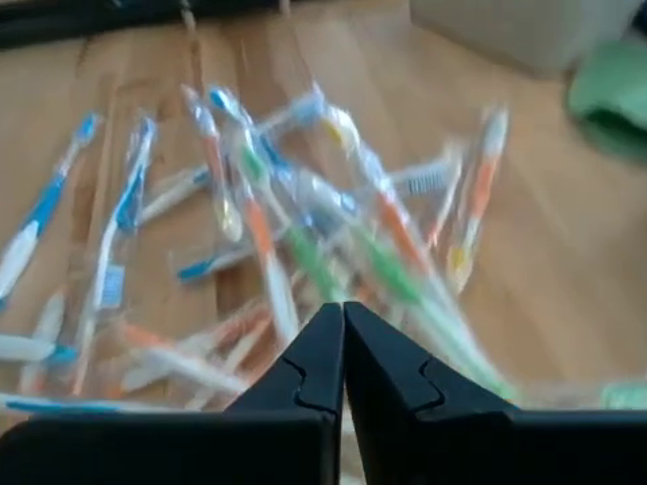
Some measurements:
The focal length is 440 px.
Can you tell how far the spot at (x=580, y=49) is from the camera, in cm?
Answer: Somewhere near 36.9cm.
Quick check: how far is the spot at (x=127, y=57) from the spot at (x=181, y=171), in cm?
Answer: Approximately 20.1cm.
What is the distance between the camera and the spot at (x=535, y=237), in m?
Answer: 0.283m.
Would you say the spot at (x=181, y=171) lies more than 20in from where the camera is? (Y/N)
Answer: N
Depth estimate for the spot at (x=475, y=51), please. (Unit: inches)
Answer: Approximately 16.3in.
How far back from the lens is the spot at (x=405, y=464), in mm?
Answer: Roughly 61mm.
